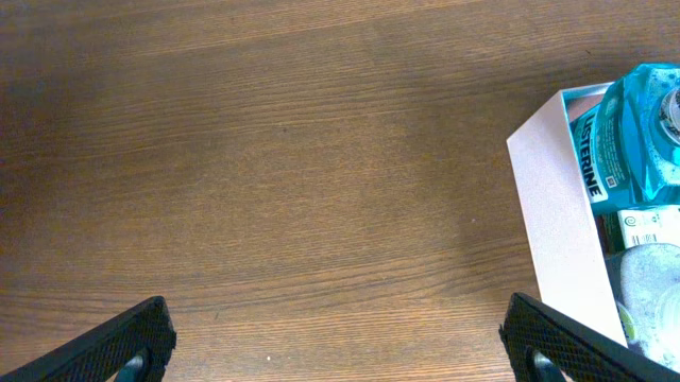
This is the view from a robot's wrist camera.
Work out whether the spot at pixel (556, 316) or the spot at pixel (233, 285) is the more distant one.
The spot at pixel (233, 285), by depth.

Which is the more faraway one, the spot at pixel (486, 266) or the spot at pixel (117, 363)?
It would be the spot at pixel (486, 266).

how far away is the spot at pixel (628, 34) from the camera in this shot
Depth: 31.9 centimetres.

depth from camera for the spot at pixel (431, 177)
The spot at pixel (431, 177) sits about 31.2 centimetres away.

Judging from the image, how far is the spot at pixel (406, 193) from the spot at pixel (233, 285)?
The distance is about 17.8 centimetres.

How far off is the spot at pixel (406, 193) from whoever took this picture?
Approximately 31.2 centimetres.

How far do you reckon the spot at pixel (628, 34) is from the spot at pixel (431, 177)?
About 23.0 centimetres.

